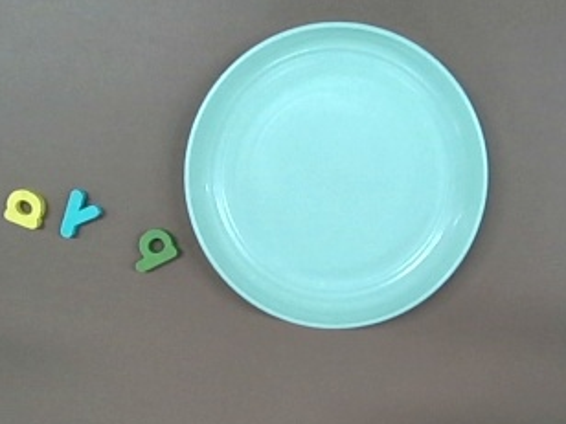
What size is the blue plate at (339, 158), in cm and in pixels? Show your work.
Actual size ≈ 19.8 cm
Edges: (336, 22), (336, 327)
Apparent size = 327 - 22 = 305 px
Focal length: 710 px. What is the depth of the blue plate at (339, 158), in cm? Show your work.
Distance from the camera = focal length × actual size / apparent size = 710 × 19.8 / 305 = 46.1 cm
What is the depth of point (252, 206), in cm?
49.1
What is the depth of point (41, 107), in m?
0.484
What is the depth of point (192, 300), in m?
0.517
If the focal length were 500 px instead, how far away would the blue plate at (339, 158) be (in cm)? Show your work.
Distance from the camera = focal length × actual size / apparent size = 500 × 19.8 / 305 = 32.5 cm
